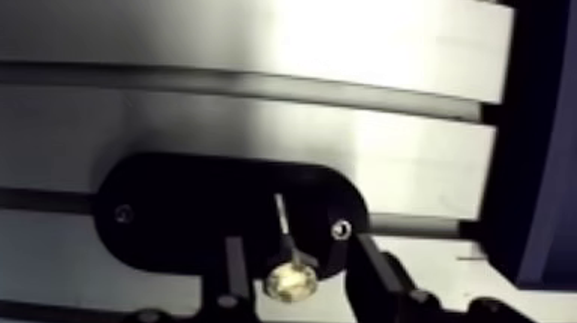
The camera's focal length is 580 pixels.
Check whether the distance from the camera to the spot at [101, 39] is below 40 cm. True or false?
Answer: True.
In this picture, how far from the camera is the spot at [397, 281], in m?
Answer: 0.151 m.
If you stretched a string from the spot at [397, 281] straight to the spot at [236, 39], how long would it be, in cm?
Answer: 10.6 cm.
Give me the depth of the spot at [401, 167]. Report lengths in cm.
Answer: 22.9 cm.
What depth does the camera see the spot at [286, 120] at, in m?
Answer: 0.217 m.
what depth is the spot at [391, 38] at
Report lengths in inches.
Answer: 8.5 in.
